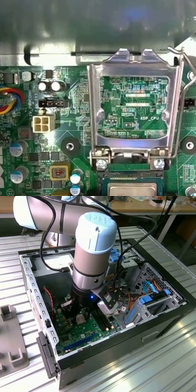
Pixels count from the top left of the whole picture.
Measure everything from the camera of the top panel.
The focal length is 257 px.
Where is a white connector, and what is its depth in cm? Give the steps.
Pixel: (44, 123)
Edges: (31, 123), (55, 123)
Size in pixels = 55 − 31 = 24 px
Real size ≈ 1.3 cm
Distance from the camera = focal length × real size / size in pixels = 257 × 1.3 / 24 = 13.9 cm
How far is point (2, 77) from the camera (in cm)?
15.4
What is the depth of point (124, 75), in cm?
13.8
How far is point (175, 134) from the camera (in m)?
0.16
